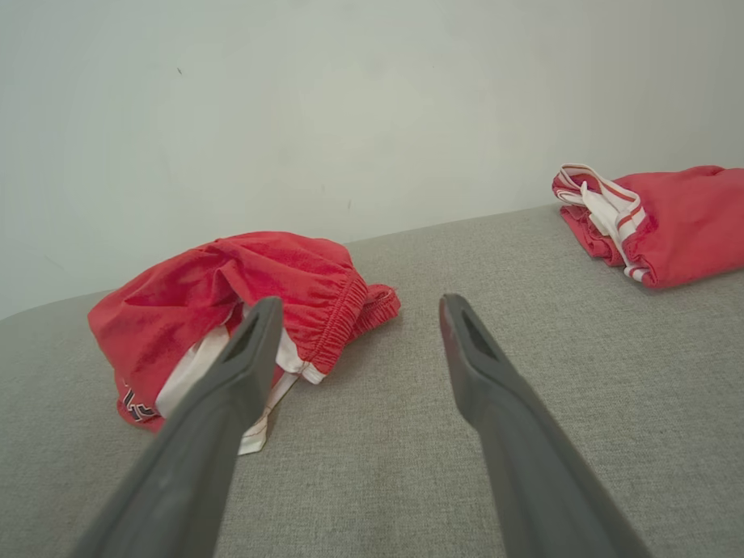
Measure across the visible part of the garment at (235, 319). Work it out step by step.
True size ~ 17.0 cm
Edges: (132, 422), (317, 239)
Size in pixels = sqrt((317 - 132)**2 + (422 - 239)**2) = 260 px
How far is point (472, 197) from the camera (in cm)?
60.5
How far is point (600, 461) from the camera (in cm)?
18.1
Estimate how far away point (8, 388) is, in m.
0.351
